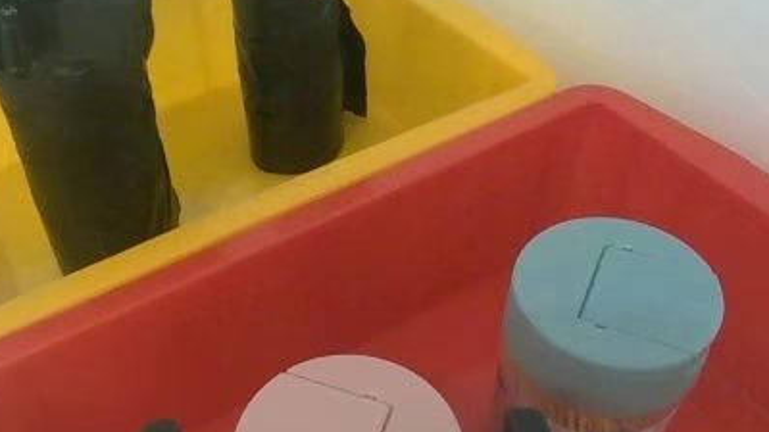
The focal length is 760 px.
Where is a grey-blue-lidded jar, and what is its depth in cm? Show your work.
Position in the image: (614, 310)
Edges: (508, 300), (689, 390)
Size in pixels = √((689 − 508)² + (390 − 300)²) = 202 px
Actual size ≈ 4.6 cm
Distance from the camera = focal length × actual size / size in pixels = 760 × 4.6 / 202 = 17.3 cm
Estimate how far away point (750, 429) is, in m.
0.234
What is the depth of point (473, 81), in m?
0.291
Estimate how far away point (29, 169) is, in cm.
25.6
